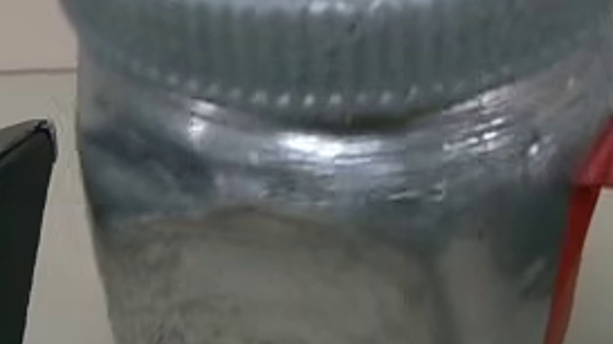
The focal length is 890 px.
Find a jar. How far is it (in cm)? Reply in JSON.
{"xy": [349, 75], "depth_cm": 6.2}
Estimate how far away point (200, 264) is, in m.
0.07
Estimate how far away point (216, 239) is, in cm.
7.0
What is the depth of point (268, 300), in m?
0.07
